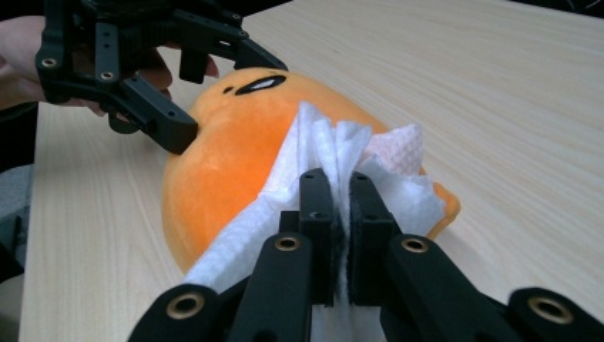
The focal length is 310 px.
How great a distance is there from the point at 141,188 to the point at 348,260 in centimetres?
22.4

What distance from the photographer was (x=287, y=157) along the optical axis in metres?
0.116

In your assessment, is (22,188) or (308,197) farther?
(22,188)

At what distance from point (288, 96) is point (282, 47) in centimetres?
28.5

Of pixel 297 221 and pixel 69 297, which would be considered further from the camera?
pixel 69 297

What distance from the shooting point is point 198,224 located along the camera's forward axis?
11.1cm

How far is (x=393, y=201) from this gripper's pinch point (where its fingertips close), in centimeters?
2.4

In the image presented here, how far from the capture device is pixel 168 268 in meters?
0.197

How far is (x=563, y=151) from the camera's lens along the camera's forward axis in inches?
8.69

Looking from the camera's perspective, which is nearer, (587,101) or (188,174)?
(188,174)

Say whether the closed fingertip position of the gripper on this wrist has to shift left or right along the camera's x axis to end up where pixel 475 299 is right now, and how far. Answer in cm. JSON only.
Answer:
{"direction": "right", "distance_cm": 2.0}

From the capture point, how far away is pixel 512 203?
0.197 meters

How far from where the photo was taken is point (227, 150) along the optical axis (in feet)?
0.432

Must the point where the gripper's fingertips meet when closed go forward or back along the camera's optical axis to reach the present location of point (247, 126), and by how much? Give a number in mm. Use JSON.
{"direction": "forward", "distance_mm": 27}

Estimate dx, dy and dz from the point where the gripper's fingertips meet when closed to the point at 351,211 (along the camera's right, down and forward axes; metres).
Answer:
(0.005, 0.005, -0.026)

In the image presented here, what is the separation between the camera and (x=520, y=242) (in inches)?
6.97

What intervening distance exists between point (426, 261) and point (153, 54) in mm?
222

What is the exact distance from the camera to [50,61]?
5.83 inches

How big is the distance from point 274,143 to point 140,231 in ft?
0.478

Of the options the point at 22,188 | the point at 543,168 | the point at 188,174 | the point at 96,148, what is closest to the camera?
the point at 188,174

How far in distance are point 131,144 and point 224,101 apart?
0.187 meters

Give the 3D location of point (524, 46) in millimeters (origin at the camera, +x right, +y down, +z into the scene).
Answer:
(241, -134, 331)

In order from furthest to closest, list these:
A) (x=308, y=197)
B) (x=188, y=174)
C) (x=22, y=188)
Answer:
(x=22, y=188) → (x=188, y=174) → (x=308, y=197)

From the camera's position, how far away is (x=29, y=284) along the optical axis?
20.2cm

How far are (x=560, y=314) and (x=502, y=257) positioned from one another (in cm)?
14.2

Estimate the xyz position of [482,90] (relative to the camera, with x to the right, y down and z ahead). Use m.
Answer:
(0.167, -0.074, 0.285)

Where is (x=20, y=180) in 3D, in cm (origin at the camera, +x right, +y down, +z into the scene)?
(-126.5, 4.3, 138.4)
